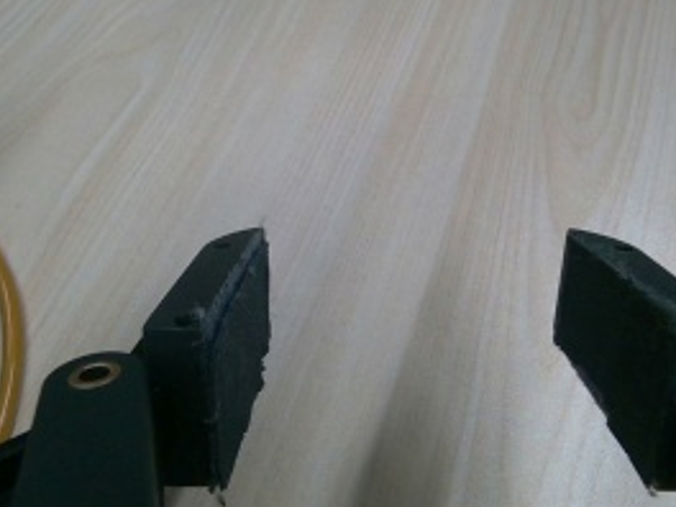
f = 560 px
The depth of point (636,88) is 201 millimetres.
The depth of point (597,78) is 204 millimetres.
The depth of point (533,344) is 156 millimetres.
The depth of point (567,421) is 146 millimetres.
